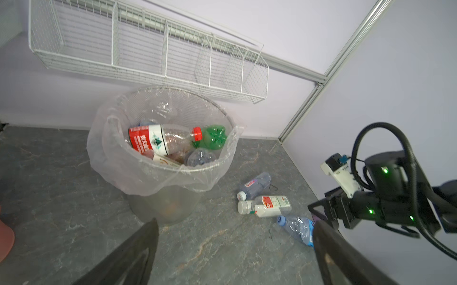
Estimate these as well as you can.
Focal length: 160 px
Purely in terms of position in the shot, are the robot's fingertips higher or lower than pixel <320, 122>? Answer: Lower.
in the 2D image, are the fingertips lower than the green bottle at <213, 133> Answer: Yes.
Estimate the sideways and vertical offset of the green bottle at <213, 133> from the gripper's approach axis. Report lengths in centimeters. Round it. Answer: 4 centimeters left and 7 centimeters down.
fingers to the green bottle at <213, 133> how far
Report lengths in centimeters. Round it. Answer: 31 centimeters.
